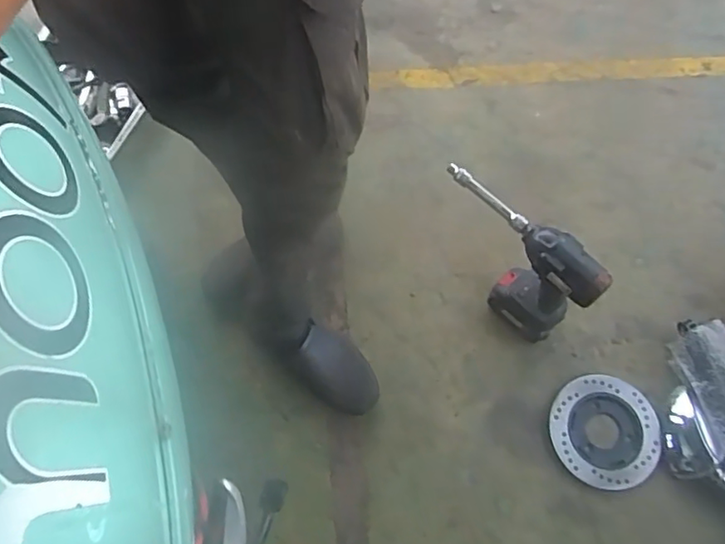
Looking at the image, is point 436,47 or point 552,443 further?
point 436,47

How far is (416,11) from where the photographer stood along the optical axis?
126.4cm

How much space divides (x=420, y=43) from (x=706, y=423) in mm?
873

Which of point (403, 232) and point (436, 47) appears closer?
point (403, 232)

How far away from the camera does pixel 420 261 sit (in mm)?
1075

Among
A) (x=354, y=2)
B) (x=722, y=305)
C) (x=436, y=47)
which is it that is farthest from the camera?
(x=436, y=47)

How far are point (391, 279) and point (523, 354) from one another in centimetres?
26.0

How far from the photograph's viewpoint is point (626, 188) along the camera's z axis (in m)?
1.091

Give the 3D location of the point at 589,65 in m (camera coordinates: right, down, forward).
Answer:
(0.458, -0.418, 1.208)

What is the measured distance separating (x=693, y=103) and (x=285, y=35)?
1.016m

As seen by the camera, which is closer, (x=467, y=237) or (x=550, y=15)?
(x=467, y=237)

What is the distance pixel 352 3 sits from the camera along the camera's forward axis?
1.628 ft

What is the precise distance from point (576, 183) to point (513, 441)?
48.5 centimetres

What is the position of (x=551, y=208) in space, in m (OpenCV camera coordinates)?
(0.342, -0.115, 1.086)

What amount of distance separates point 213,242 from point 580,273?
2.138ft

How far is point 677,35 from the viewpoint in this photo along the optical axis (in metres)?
1.266

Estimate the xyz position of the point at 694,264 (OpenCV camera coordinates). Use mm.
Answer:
(619, -14, 1116)

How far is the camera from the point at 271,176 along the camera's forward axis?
728 mm

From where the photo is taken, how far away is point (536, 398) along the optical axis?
992 mm

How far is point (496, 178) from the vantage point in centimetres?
111.8

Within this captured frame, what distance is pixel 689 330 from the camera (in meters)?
0.984

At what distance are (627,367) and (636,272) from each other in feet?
0.547

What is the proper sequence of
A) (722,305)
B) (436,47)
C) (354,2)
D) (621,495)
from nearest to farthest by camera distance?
(354,2)
(621,495)
(722,305)
(436,47)
